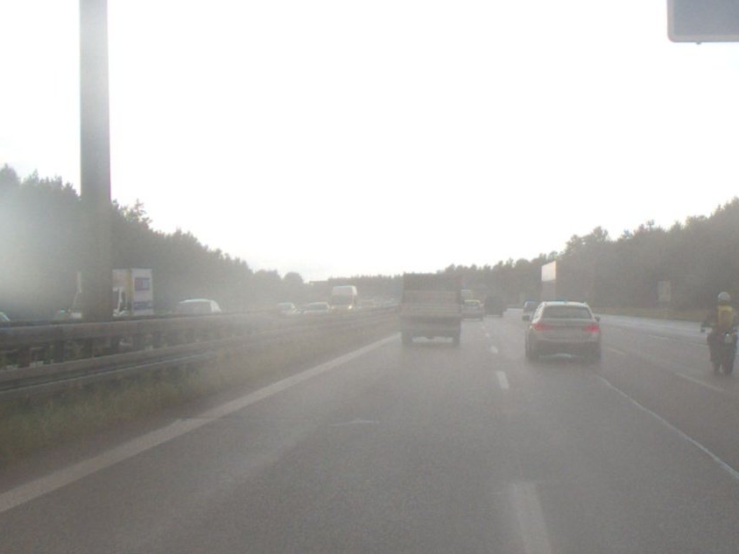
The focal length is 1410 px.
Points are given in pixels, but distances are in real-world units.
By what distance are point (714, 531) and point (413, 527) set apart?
207cm

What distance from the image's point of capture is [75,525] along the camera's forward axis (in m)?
9.95

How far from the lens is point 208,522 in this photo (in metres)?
10.1

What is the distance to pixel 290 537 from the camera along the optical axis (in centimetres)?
931

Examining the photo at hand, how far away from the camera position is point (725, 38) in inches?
867

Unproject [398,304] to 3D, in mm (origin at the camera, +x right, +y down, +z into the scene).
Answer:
(952, 833, 45321)

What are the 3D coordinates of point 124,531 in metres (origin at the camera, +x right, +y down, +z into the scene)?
(-1.65, 1.65, 9.75)

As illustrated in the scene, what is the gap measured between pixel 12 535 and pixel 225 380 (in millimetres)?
14761

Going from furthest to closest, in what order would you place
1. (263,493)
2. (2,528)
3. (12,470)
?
(12,470)
(263,493)
(2,528)

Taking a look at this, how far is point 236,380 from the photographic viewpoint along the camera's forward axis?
25334mm

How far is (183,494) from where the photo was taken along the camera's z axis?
11.5 meters

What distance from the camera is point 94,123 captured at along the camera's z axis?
23463 mm

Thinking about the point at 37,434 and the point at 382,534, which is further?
the point at 37,434

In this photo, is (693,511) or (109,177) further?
(109,177)

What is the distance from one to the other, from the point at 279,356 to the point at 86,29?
1125 centimetres

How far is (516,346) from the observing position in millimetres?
33843

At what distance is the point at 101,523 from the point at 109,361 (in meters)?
12.7

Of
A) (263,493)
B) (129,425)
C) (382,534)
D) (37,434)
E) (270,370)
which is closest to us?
(382,534)

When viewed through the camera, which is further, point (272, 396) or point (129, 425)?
point (272, 396)

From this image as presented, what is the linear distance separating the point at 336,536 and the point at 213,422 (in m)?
9.13

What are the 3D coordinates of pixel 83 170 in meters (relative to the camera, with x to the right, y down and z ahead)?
(-4.57, -1.63, 23.25)

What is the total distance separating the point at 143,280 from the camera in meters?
60.0

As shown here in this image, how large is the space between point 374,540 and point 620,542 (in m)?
1.64
